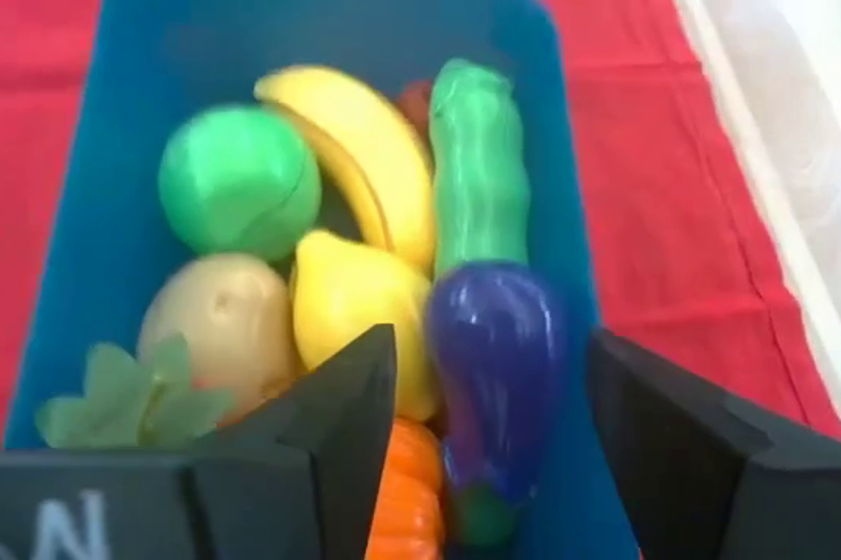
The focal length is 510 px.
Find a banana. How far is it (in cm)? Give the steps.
Location: (372, 154)
Edge pixels: (299, 65), (435, 244)
Apparent size = √((435 − 299)² + (244 − 65)²) = 225 px
Actual size ≈ 7.7 cm
Depth = focal length × actual size ÷ apparent size = 510 × 7.7 ÷ 225 = 17.5 cm
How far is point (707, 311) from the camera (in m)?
0.206
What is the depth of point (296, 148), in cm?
15.0
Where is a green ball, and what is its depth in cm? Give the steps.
Location: (239, 179)
Edge pixels: (159, 172), (320, 190)
Apparent size = √((320 − 159)² + (190 − 172)²) = 162 px
Actual size ≈ 4.6 cm
Depth = focal length × actual size ÷ apparent size = 510 × 4.6 ÷ 162 = 14.5 cm
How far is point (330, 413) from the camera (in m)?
0.070
